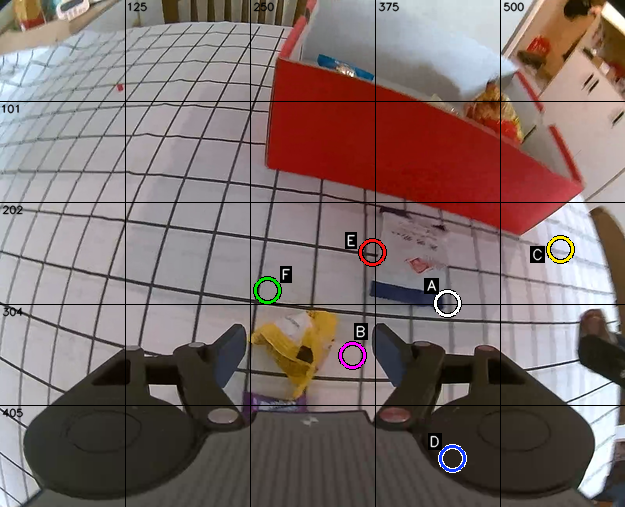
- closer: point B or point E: Point B.
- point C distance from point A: 233 mm.
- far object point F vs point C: Point C.
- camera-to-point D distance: 42 mm.
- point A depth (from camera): 220 mm.
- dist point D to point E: 190 mm.
